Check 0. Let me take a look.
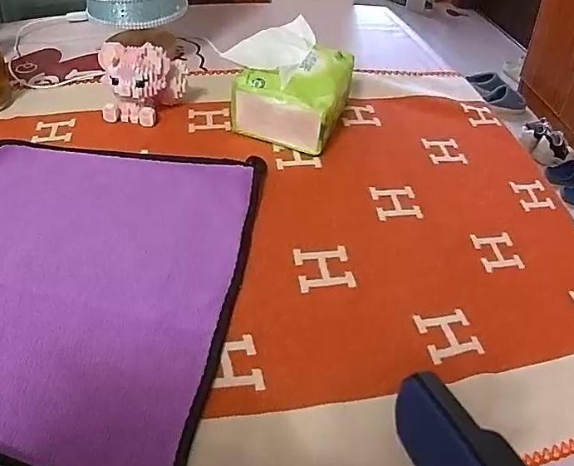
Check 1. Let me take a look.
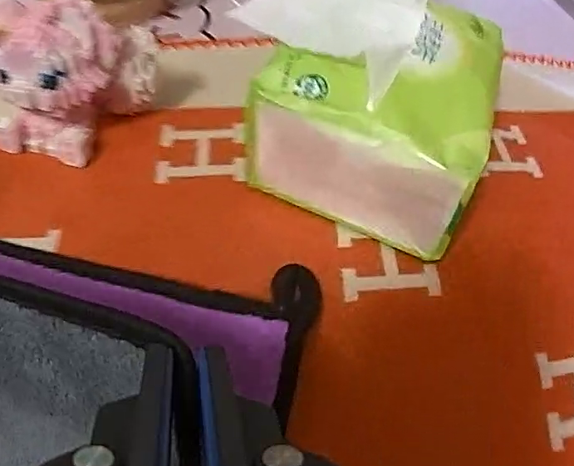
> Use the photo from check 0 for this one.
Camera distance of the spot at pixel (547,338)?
Approximately 387 millimeters
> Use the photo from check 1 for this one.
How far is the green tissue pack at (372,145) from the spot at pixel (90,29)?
Approximately 138 millimeters
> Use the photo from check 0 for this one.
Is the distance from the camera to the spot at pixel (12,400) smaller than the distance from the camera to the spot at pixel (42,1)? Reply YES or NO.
YES
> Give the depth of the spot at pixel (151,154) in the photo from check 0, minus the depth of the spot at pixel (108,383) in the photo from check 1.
325 millimeters
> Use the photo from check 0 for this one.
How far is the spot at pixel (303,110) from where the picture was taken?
Approximately 484 millimeters
